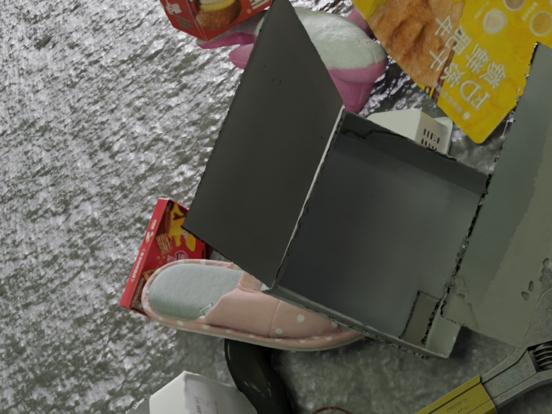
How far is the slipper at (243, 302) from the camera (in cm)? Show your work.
Edges: (141, 291), (362, 336)
True span across the view: about 22.3 cm
Span in the image = sqrt((362 - 141)^2 + (336 - 291)^2) = 226 px
Focal length: about 750 px
Depth = focal length * true span / span in the image = 750 * 22.3 / 226 = 74.0 cm
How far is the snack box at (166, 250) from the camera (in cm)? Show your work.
Edges: (181, 204), (141, 314)
True span across the view: about 13.6 cm
Span in the image = sqrt((181 - 141)^2 + (314 - 204)^2) = 117 px
Depth = focal length * true span / span in the image = 750 * 13.6 / 117 = 87.2 cm
